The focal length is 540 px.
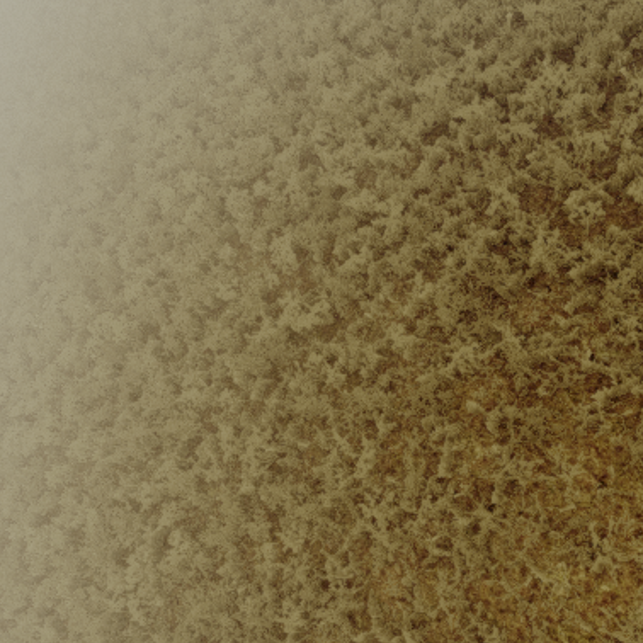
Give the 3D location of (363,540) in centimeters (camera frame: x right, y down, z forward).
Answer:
(51, 288, 735)

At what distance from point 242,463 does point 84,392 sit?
4.43 metres

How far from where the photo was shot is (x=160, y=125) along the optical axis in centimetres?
1234

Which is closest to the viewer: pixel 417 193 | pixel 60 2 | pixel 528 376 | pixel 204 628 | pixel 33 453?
pixel 528 376

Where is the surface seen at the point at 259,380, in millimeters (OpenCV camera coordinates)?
(-1034, 942, 8764)

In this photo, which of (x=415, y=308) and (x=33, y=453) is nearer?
(x=415, y=308)

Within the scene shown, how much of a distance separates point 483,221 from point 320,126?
380 centimetres

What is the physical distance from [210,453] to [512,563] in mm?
4620

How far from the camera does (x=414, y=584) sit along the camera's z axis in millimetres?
6889

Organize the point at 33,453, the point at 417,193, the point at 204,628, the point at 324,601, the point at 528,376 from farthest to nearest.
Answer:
the point at 33,453 → the point at 417,193 → the point at 204,628 → the point at 528,376 → the point at 324,601

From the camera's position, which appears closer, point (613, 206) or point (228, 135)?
point (613, 206)

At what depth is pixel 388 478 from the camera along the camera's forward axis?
23.2 feet

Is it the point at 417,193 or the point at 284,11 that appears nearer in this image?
the point at 417,193

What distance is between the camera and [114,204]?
12669 mm

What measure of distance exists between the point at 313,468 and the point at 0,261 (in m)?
12.0

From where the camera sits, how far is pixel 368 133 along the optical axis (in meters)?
9.52

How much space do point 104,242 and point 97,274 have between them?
1001 millimetres

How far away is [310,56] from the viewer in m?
11.3

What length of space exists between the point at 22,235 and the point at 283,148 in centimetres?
835

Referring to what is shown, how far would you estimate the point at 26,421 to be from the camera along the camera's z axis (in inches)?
465

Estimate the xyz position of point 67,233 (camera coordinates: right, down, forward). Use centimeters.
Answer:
(-662, -228, 1341)

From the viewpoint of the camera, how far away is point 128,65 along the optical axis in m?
14.9

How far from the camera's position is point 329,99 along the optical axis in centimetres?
980
